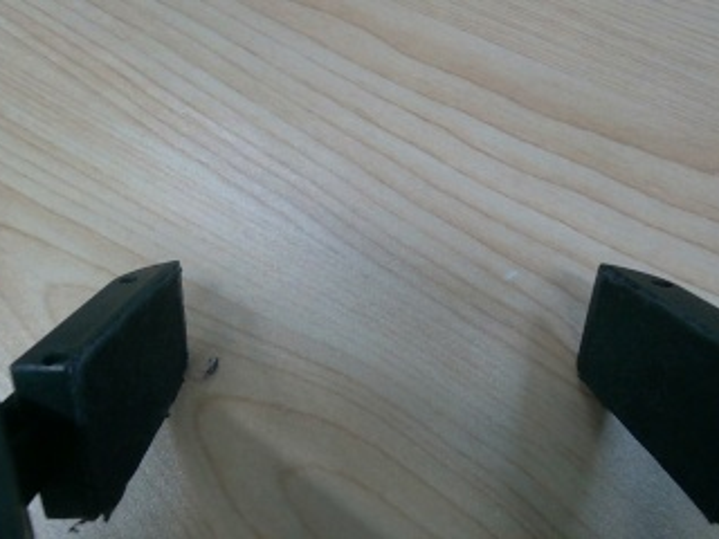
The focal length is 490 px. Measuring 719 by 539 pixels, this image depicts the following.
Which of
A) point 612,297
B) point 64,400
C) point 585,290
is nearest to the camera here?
point 64,400

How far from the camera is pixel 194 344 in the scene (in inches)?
4.13

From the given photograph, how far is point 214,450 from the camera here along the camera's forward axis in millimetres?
95

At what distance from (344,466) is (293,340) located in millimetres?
28

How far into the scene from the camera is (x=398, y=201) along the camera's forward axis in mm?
122

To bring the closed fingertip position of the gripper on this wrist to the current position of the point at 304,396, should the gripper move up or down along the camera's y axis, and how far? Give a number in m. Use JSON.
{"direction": "down", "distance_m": 0.020}

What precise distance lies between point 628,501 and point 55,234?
0.136 m

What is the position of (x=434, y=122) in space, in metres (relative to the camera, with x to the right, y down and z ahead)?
(0.020, -0.040, 0.133)

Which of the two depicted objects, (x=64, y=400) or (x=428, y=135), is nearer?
(x=64, y=400)

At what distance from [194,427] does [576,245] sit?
0.095 meters

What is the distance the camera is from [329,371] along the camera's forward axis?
103 mm

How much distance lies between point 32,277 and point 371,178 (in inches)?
3.30

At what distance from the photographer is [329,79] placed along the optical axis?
0.138 m

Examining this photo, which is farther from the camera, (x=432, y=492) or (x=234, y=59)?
(x=234, y=59)

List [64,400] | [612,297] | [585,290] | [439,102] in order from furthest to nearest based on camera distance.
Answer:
[439,102] > [585,290] > [612,297] > [64,400]

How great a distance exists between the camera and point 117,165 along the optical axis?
0.123 metres

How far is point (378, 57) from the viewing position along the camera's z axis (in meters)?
0.143

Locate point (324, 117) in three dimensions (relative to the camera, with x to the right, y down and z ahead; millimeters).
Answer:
(-10, -41, 132)

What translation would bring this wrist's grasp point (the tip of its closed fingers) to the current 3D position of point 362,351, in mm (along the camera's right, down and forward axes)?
(-2, 11, -7)

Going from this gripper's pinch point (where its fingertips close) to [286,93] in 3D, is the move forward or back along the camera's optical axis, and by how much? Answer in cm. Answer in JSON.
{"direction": "forward", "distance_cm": 2.3}

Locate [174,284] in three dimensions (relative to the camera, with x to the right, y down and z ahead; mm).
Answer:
(-33, 3, 84)

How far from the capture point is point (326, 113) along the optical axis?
0.436ft

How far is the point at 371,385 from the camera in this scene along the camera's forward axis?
102mm

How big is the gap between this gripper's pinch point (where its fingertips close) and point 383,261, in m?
0.009

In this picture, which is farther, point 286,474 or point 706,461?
point 286,474

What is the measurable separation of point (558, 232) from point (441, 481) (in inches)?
2.53

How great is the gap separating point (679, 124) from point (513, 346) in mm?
82
